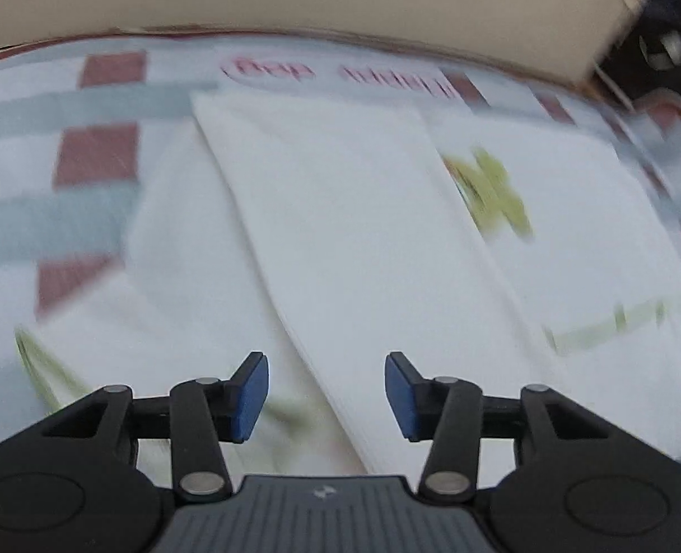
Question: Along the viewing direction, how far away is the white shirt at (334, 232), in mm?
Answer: 288

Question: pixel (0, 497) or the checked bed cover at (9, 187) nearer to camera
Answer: pixel (0, 497)

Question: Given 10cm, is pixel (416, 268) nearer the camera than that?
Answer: No.

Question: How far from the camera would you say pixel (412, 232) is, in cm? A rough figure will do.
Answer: 31

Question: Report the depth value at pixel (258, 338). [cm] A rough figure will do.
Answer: 23

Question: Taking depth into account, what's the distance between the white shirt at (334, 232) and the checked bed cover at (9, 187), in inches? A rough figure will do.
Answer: 10

